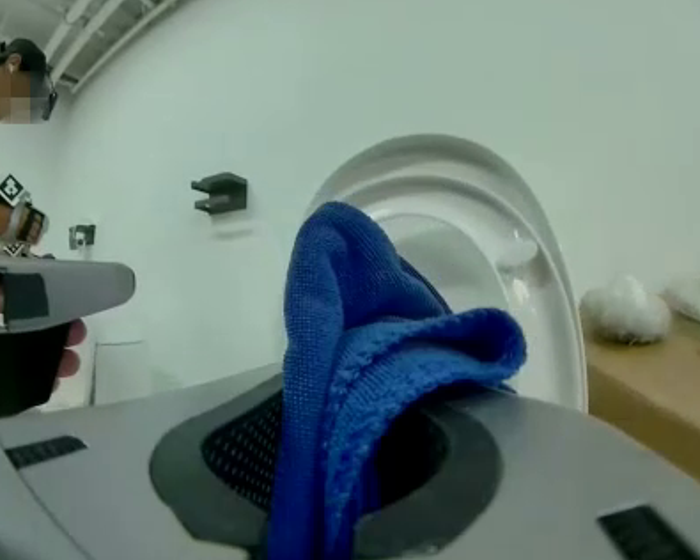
Is the point at 206,71 set back farther from the camera than the point at 82,236? No
Is the point at 459,93 set back farther from the camera than the point at 484,202? Yes
Is the point at 394,11 set back farther from the camera than the point at 392,206? Yes
the depth at the point at 126,135? Answer in m. Answer in a sentence. Looking through the camera, the point at 126,135 is about 1.097 m away.
Distance, the point at 392,206 to the point at 484,202? Answer in m. Answer in a sentence. The actual distance between the point at 392,206 and the point at 484,202 is close to 0.115 m.
Taking depth into account, what's the distance between the point at 82,236 and the point at 206,71? Answer in m. Answer in a sentence. Taking depth into account, the point at 82,236 and the point at 206,71 are 1.203 m apart.
So how far is the point at 126,135 from the point at 394,11? Answer in m. Answer in a sentence. Measured point to point, the point at 126,135 and the point at 394,11 are 1.558 m apart.
